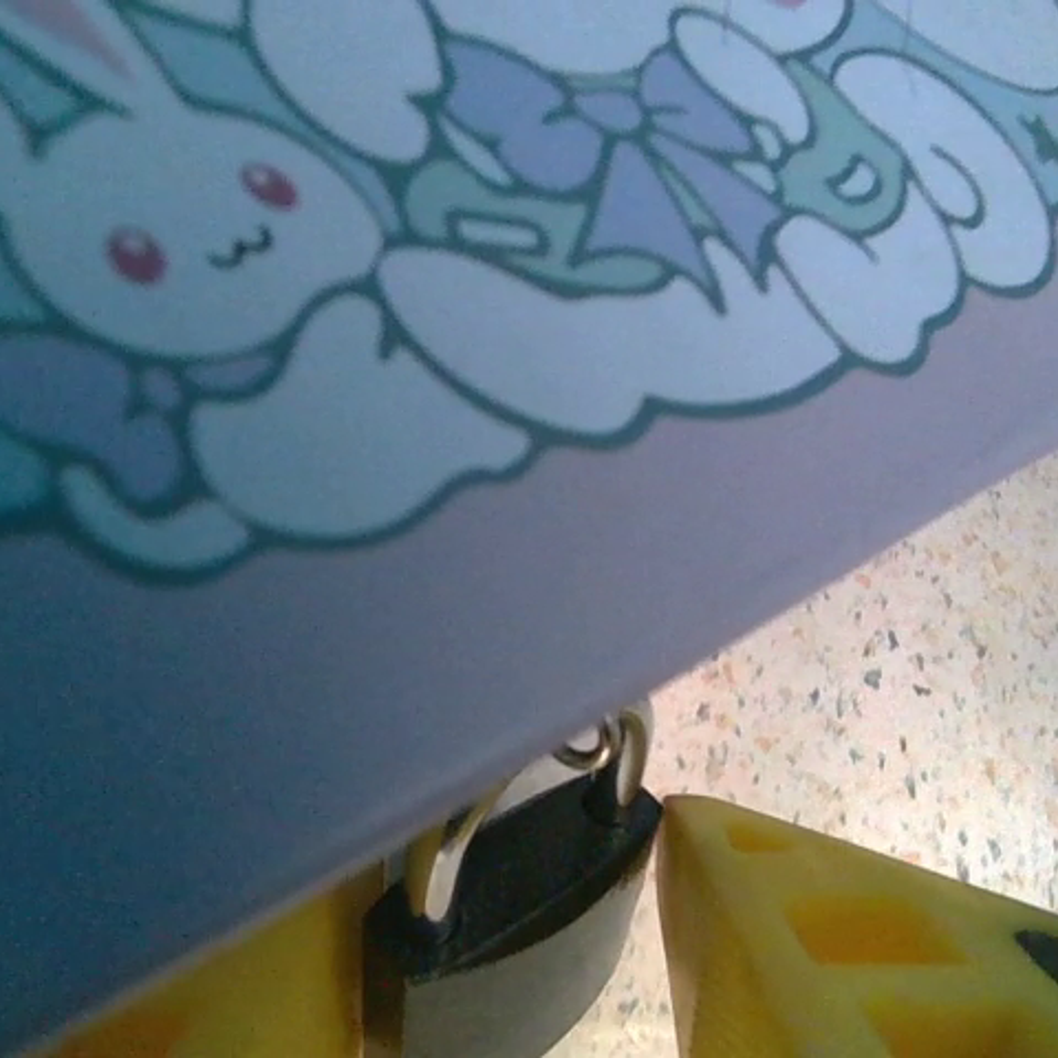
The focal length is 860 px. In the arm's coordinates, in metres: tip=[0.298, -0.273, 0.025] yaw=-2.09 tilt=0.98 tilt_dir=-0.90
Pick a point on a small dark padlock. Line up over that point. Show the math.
Small dark padlock: at (494, 946)
Where the gripper would land: (518, 842)
Gap right in the image ~ -0.007 m
Gap up in the image ~ -0.010 m
Image right, in the arm's axes = (cos(yaw), sin(yaw)) = (cos(-2.09), sin(-2.09)) = (-0.496, -0.868)
Image up, in the arm's axes = (-sin(yaw), cos(yaw)) = (0.868, -0.496)
Move = gap right * image right + gap up * image up = -0.007 * (-0.496, -0.868) + (-0.010) * (0.868, -0.496) = (-0.005, 0.011) m
Target = tip + move = (0.298, -0.273) + (-0.005, 0.011) = (0.293, -0.262) m
Length of the move = sqrt((-0.005)**2 + 0.011**2) = 0.012 m
Lined up to begin with (within 0.02 m)? 0.012 < 0.02, so yes
